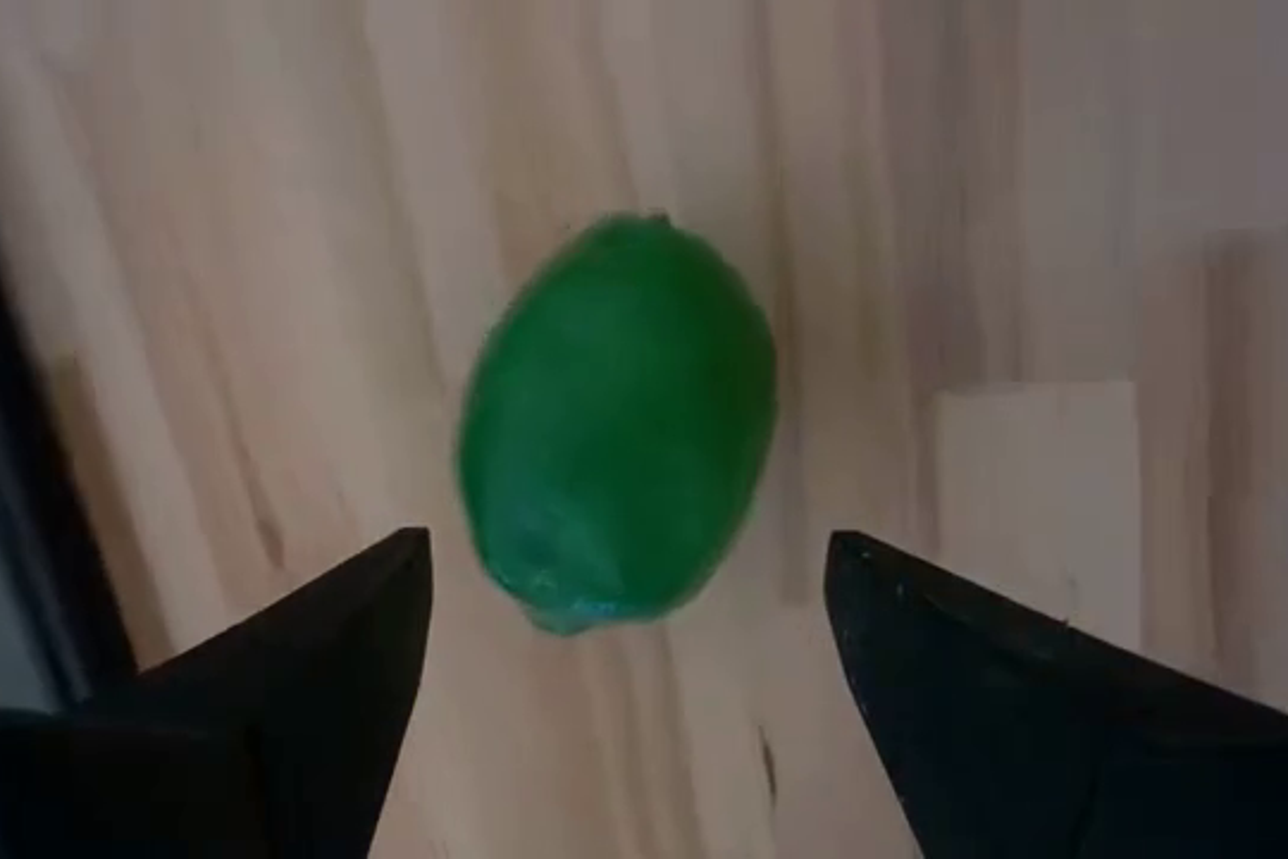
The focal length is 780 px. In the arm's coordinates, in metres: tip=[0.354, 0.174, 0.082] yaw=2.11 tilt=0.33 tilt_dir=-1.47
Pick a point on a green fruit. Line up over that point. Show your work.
Green fruit: pixel (621, 406)
Where the gripper would land: (681, 511)
Gap right in the picture ≈ -0.011 m
Gap up in the picture ≈ 0.018 m
Picture right, in the arm's axes = (cos(yaw), sin(yaw)) = (cos(2.11), sin(2.11)) = (-0.513, 0.858)
Picture up, in the arm's axes = (-sin(yaw), cos(yaw)) = (-0.858, -0.513)
Move = gap right × picture right + gap up × picture up = -0.011 × (-0.513, 0.858) + 0.018 × (-0.858, -0.513) = (-0.010, -0.019) m
Target = tip + move = (0.354, 0.174) + (-0.010, -0.019) = (0.344, 0.155) m
Distance to move = √((-0.010)² + (-0.019)²) = 0.021 m
Lined up to begin with (within 0.02 m)? 0.021 ≥ 0.02, so no
